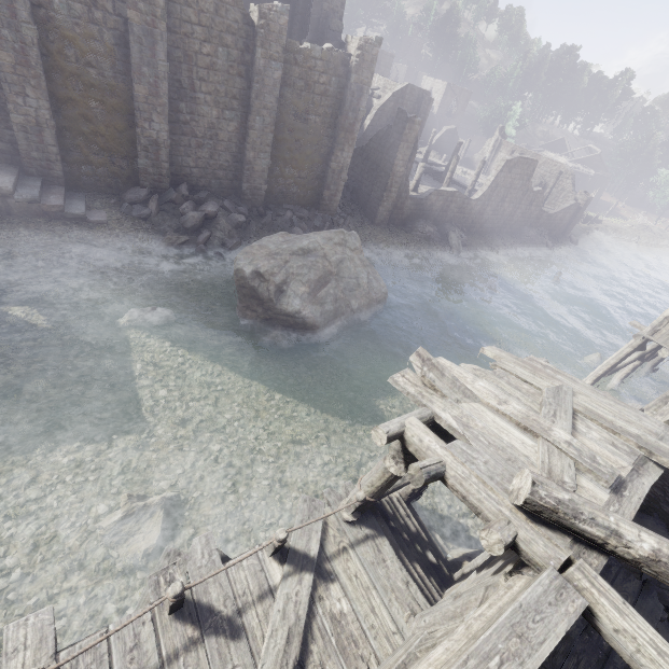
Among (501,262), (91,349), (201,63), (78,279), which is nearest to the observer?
(91,349)

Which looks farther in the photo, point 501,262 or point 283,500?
point 501,262

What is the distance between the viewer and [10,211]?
13892 millimetres

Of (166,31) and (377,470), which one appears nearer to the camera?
(377,470)

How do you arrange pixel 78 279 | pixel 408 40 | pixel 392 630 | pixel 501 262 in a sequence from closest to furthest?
pixel 392 630 → pixel 78 279 → pixel 501 262 → pixel 408 40

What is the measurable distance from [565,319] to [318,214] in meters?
19.5

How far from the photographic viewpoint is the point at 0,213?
13.8 metres

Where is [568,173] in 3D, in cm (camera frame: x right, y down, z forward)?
(2731, -1871, 3988)

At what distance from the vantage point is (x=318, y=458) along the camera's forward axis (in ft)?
34.3

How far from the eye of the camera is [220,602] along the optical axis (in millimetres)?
5119

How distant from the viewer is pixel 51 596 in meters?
6.55

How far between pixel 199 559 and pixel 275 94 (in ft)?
63.0

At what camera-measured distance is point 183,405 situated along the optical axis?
1066 centimetres

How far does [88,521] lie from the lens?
7636 mm

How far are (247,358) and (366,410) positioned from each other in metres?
4.89

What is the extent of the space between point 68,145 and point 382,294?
15651 millimetres

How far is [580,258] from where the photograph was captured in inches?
1509

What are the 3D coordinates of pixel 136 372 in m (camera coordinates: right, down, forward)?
(-6.33, 1.21, 11.10)

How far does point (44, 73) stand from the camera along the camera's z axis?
1344 cm

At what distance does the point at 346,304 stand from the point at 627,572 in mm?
12146

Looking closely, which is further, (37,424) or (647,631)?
(37,424)

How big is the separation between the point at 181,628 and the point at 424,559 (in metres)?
4.84

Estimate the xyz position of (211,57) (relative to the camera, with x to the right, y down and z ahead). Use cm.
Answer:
(-543, -1227, 1534)
